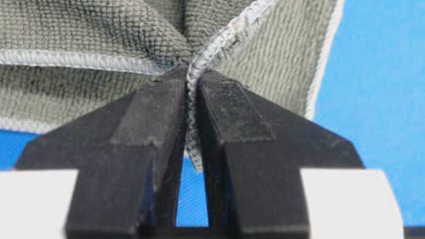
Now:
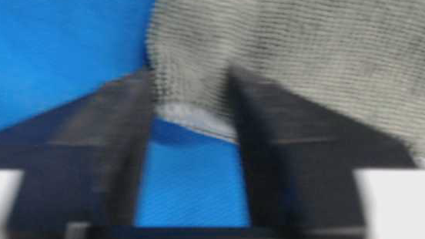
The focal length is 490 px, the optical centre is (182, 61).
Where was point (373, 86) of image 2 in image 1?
out of view
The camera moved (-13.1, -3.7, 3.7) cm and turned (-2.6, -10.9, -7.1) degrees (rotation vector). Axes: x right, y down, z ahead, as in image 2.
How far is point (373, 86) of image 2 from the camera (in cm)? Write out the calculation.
In image 1: out of view, so can't triangulate
Depth by eye: about 17.1 cm
